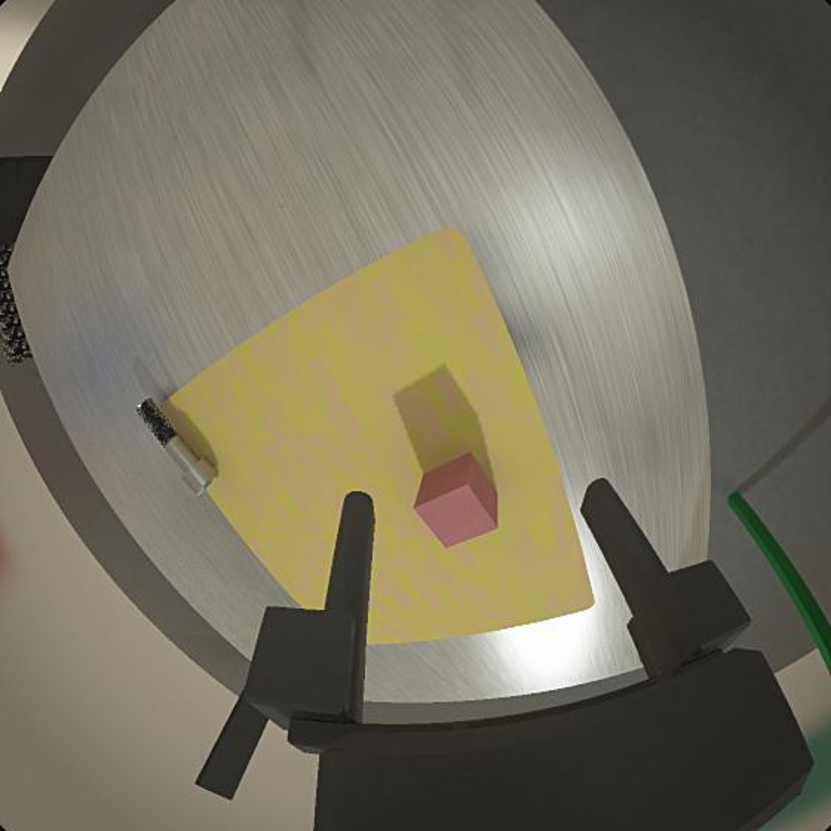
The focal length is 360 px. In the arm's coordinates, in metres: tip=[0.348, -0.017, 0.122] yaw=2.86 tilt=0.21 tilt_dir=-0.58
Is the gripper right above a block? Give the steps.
Block: at (457, 500)
Where the gripper would land: (486, 388)
Offset right in the picture ≈ -0.013 m
Offset up in the picture ≈ -0.056 m
Picture right, in the arm's axes = (cos(yaw), sin(yaw)) = (cos(2.86), sin(2.86)) = (-0.961, 0.278)
Picture up, in the arm's axes = (-sin(yaw), cos(yaw)) = (-0.278, -0.961)
Move = offset right × picture right + offset up × picture up = -0.013 × (-0.961, 0.278) + (-0.056) × (-0.278, -0.961) = (0.028, 0.050) m
New position = tip + move = (0.348, -0.017) + (0.028, 0.050) = (0.376, 0.033) m
Distance to move = √(0.028² + 0.050²) = 0.057 m
Lined up (within 0.02 m)? 0.057 ≥ 0.02, so no
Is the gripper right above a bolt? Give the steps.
Bolt: at (178, 448)
Where the gripper would land: (486, 388)
Offset right in the picture ≈ -0.243 m
Offset up in the picture ≈ -0.055 m
Picture right, in the arm's axes = (cos(yaw), sin(yaw)) = (cos(2.86), sin(2.86)) = (-0.961, 0.278)
Picture up, in the arm's axes = (-sin(yaw), cos(yaw)) = (-0.278, -0.961)
Move = offset right × picture right + offset up × picture up = -0.243 × (-0.961, 0.278) + (-0.055) × (-0.278, -0.961) = (0.249, -0.015) m
New position = tip + move = (0.348, -0.017) + (0.249, -0.015) = (0.597, -0.032) m
Distance to move = √(0.249² + (-0.015)²) = 0.249 m
Lined up (within 0.02 m)? 0.249 ≥ 0.02, so no
